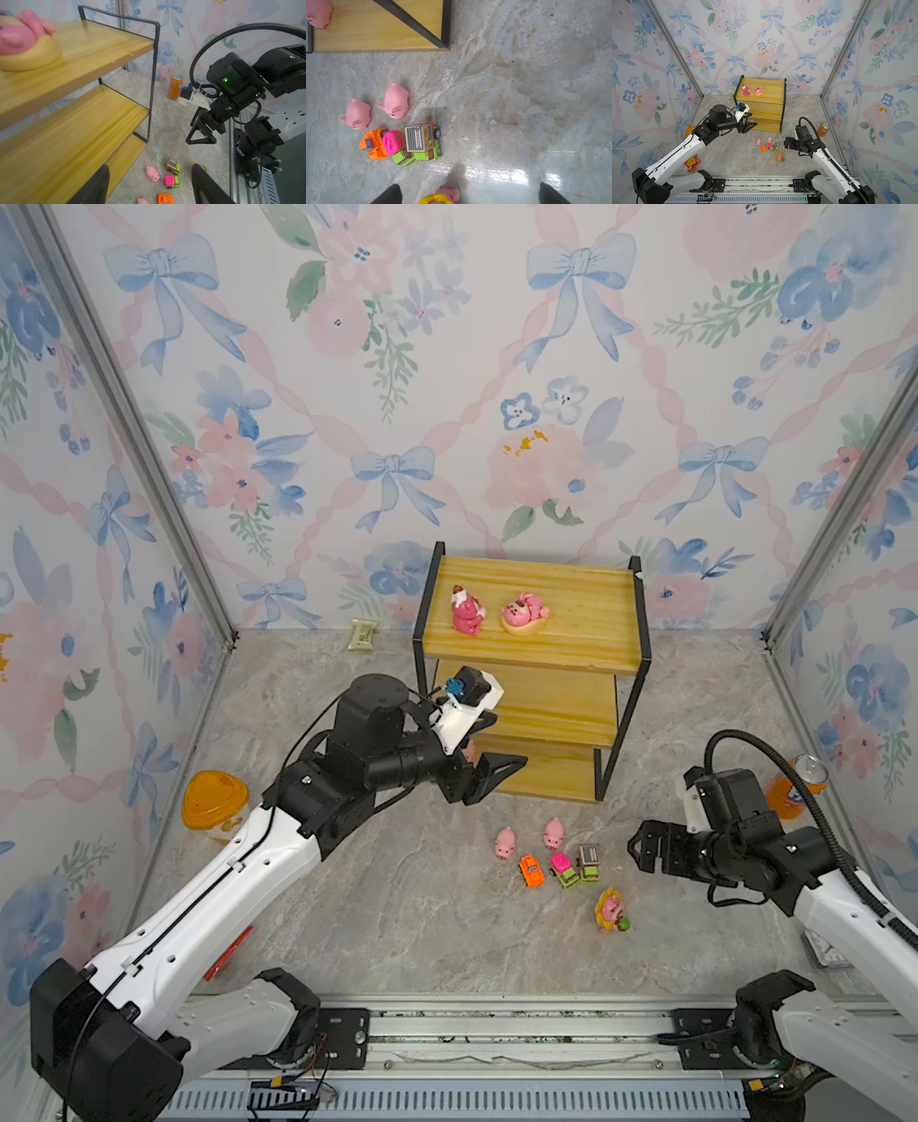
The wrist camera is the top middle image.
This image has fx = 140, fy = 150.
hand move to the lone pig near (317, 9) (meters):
0.245 to the left, 0.121 up, 0.216 forward
